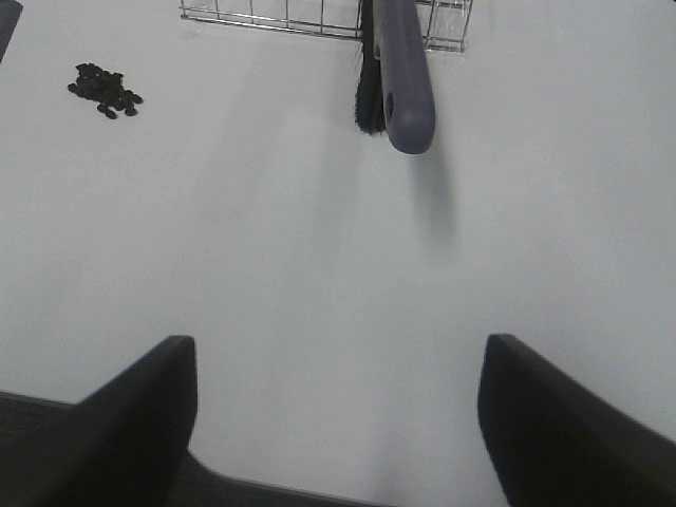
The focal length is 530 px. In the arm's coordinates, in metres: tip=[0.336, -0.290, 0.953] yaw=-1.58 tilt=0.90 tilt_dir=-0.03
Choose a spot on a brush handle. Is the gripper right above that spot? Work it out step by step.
Brush handle: pixel (408, 73)
Spot straight below the gripper: (319, 482)
Error right in the image ≈ 0.046 m
Error up in the image ≈ 0.204 m
Image right, in the arm's axes = (cos(yaw), sin(yaw)) = (cos(-1.58), sin(-1.58)) = (-0.009, -1.000)
Image up, in the arm's axes = (-sin(yaw), cos(yaw)) = (1.000, -0.009)
Move = error right * image right + error up * image up = 0.046 * (-0.009, -1.000) + 0.204 * (1.000, -0.009) = (0.204, -0.048) m
Goal = tip + move = (0.336, -0.290) + (0.204, -0.048) = (0.540, -0.338) m
Distance to move = sqrt(0.204^2 + (-0.048)^2) = 0.210 m
Lined up (within 0.02 m)? 0.210 >= 0.02, so no
